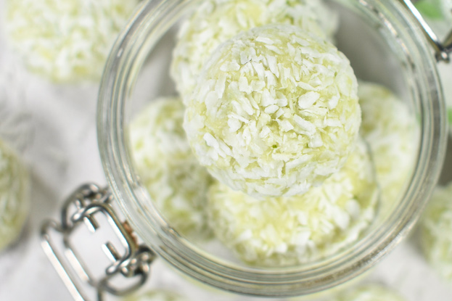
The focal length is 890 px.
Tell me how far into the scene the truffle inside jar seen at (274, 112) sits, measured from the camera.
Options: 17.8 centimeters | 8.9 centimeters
17.8 centimeters
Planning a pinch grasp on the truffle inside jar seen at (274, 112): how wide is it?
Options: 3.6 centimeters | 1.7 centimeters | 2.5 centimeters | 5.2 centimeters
3.6 centimeters
